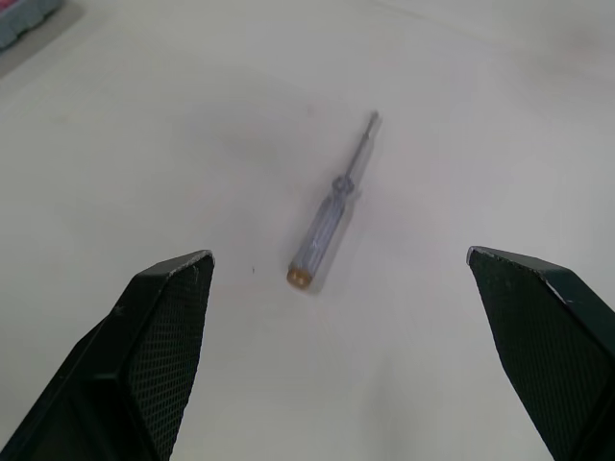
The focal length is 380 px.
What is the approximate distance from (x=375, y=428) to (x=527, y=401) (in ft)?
0.204

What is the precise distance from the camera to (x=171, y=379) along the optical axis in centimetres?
7.0

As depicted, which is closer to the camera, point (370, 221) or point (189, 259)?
point (189, 259)

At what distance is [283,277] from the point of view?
19.1cm

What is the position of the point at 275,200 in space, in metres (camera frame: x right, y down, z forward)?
(-0.019, -0.017, 0.214)

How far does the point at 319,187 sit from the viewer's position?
0.219m

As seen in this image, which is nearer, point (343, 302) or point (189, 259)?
point (189, 259)

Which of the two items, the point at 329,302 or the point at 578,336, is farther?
the point at 329,302

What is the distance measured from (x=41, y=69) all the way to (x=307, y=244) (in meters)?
0.229

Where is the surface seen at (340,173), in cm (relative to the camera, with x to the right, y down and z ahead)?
(1.9, -3.4, 22.4)

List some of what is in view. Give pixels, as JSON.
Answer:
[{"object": "small clear-handled screwdriver", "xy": [332, 216]}]

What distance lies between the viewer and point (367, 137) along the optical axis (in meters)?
0.236

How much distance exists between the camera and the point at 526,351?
7.6cm

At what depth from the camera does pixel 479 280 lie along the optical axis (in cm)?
9.9

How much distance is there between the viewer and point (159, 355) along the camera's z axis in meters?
0.066

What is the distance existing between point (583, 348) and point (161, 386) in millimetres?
72

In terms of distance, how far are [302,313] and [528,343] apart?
0.384 feet

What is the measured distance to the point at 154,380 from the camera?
0.064 metres
